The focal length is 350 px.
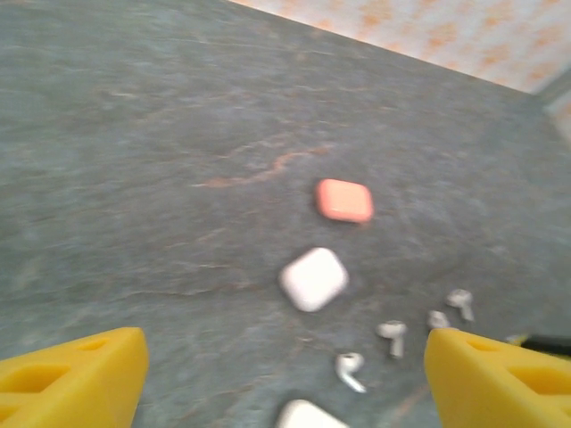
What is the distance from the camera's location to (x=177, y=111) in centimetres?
36.0

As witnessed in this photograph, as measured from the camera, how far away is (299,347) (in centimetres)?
29.1

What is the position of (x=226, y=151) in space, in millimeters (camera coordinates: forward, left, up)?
(360, 56, 65)

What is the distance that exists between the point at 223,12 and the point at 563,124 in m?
0.748

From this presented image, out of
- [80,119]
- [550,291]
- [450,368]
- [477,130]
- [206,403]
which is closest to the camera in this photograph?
[450,368]

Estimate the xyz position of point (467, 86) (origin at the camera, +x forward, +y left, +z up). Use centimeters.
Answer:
(64.9, -34.8, 24.0)

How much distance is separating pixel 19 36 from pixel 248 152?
0.243 m

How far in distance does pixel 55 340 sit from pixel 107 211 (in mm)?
101

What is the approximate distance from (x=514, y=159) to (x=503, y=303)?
293 millimetres

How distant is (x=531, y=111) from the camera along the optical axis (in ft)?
2.299

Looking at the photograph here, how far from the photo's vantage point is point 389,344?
1.067 ft

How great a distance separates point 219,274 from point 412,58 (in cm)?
53.8

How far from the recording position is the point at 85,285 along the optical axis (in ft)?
0.830

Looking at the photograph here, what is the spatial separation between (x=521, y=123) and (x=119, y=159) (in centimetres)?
70.5

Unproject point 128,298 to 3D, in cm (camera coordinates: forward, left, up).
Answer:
(26.0, 11.4, -6.2)

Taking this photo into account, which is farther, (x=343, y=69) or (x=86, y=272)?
(x=343, y=69)

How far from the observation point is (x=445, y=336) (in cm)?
8.8

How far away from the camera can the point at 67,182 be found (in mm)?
284

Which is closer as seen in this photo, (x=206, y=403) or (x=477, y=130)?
(x=206, y=403)

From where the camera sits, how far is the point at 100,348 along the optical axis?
0.079 meters

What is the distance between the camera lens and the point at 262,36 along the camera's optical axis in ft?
1.574

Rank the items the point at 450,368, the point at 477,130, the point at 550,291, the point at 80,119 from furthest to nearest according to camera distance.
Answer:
the point at 477,130 → the point at 550,291 → the point at 80,119 → the point at 450,368

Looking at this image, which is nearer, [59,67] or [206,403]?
[206,403]
